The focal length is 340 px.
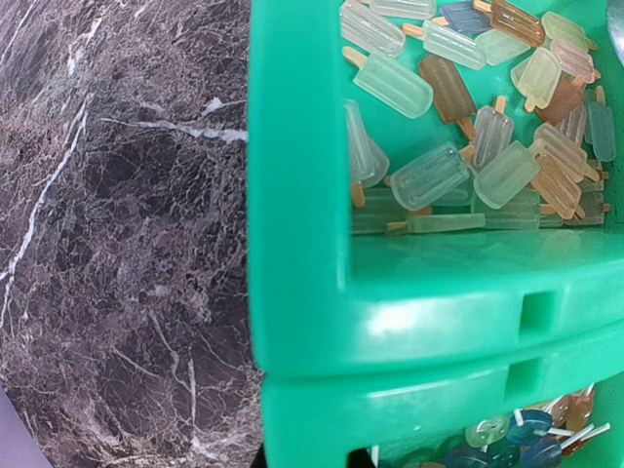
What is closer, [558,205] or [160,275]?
[558,205]

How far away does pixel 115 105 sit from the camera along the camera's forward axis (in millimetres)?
164

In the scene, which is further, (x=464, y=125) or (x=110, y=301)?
(x=110, y=301)

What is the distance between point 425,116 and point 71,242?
8.20 inches

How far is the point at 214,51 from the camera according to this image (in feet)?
0.493

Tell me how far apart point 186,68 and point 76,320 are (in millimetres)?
172

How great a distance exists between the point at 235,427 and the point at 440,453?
10.9cm

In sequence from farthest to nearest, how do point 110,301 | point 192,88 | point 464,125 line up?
1. point 110,301
2. point 192,88
3. point 464,125

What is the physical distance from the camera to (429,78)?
0.350 ft

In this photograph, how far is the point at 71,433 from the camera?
19.9 centimetres

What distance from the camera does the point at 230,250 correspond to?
6.13 inches

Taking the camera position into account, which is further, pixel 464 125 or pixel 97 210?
pixel 97 210

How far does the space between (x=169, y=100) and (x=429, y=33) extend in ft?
0.425

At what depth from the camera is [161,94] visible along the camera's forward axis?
0.517 feet

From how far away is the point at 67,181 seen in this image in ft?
0.575

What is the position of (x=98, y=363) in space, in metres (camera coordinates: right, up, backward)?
(-0.135, -0.084, -0.181)

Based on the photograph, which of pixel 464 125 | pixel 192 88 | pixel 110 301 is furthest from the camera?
pixel 110 301

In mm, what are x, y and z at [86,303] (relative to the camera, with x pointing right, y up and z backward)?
(-138, -43, -179)

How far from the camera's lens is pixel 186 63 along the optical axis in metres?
0.154

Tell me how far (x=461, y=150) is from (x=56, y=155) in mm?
233

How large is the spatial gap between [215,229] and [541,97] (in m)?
0.158

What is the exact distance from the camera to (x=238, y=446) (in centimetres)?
16.5

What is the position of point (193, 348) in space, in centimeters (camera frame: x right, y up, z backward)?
(-5.9, -6.0, -16.4)
